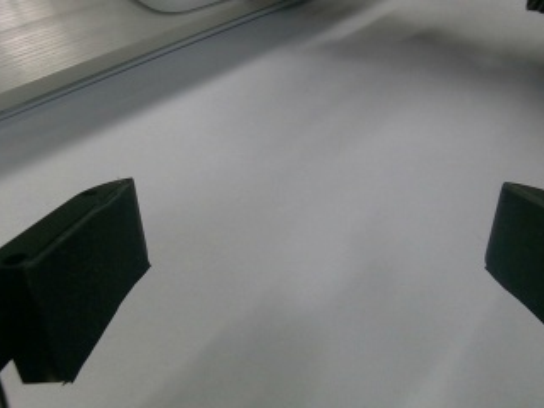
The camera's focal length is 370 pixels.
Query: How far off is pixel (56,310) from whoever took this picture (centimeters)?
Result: about 6.6 cm
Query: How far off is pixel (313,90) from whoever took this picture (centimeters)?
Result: about 23.2 cm
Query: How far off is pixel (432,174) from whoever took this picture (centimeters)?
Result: about 18.8 cm
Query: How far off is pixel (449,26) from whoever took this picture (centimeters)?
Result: about 28.9 cm
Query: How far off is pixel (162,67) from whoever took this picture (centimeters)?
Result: about 24.6 cm
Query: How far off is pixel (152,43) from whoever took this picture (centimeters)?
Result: about 24.0 cm
